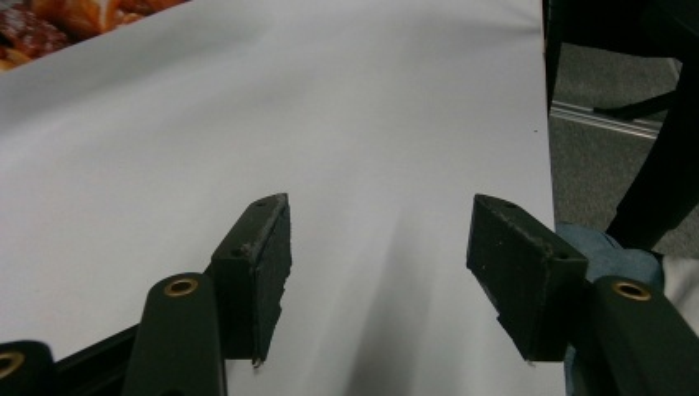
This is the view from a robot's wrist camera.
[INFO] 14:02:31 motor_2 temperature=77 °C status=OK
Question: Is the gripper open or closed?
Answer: It is open.

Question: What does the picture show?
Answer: Two dark gripper fingers are held over a mostly bare white surface, with a printed food picture at the top left and a grey floor at the right.

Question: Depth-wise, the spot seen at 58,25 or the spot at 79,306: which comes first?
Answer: The spot at 79,306

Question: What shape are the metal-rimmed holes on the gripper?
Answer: The metal-rimmed holes are round.

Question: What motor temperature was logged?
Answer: The logged motor temperature was 77 °C.

